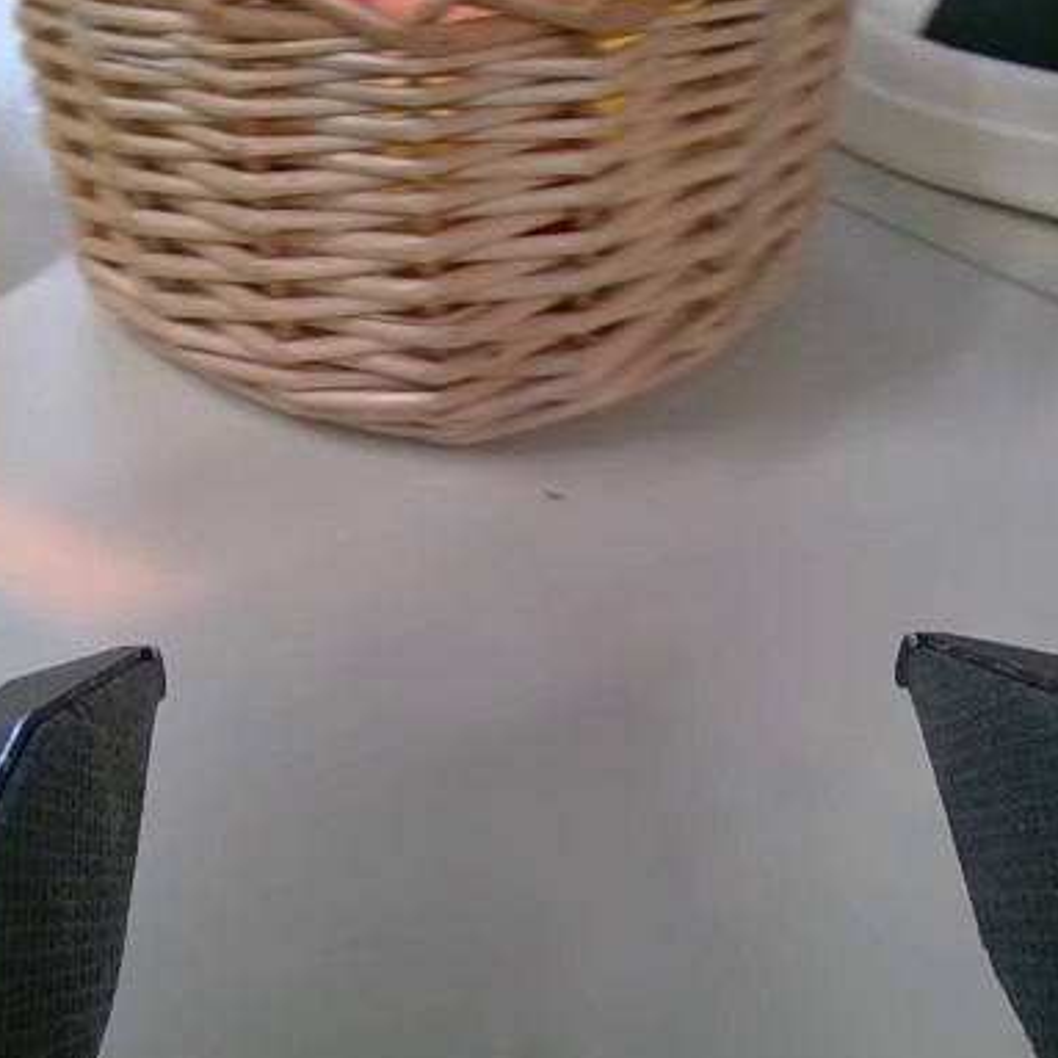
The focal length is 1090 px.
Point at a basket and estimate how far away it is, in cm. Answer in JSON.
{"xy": [412, 205], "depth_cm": 20.0}
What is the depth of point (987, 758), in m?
0.089
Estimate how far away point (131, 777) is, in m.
0.095
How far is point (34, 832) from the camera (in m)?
0.071
